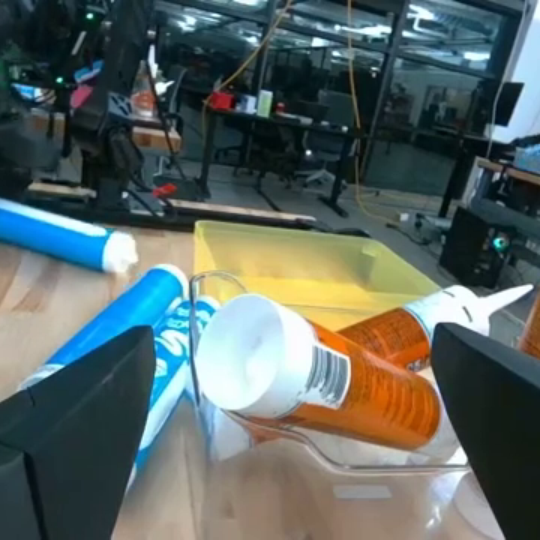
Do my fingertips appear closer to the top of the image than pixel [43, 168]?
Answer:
No.
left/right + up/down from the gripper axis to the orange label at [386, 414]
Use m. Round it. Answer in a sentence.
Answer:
To line the gripper up with the orange label at [386, 414] in its own frame, it should move 0.05 metres right and 0.09 metres down.
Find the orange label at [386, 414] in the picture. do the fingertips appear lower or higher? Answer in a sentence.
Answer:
In the picture, the fingertips appear higher than the orange label at [386, 414].
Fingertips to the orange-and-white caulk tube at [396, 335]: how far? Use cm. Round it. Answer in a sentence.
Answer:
Measured at the fingertips, my distance to the orange-and-white caulk tube at [396, 335] is 24 centimetres.
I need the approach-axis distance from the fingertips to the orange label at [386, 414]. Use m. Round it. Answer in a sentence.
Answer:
Ignoring sideways offset, the orange label at [386, 414] is ahead of the fingertips along the gripper's axis by 0.09 metres.
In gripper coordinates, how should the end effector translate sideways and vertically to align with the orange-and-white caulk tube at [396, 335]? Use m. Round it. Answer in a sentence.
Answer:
The in-plane displacement from the gripper axis to the orange-and-white caulk tube at [396, 335] amounts to 0.08 metres right and 0.10 metres down.
